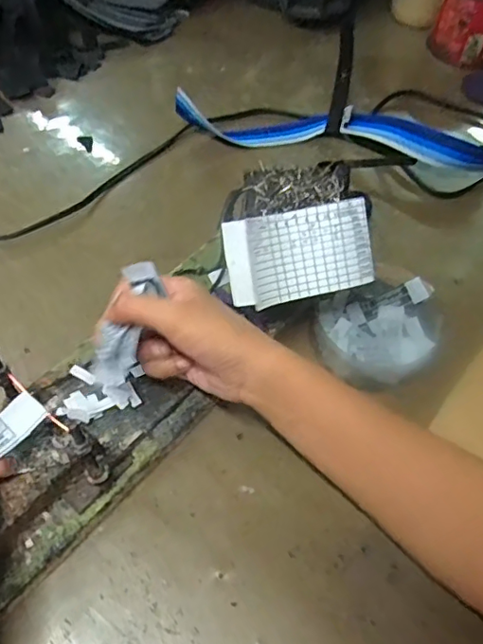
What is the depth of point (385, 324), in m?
0.415
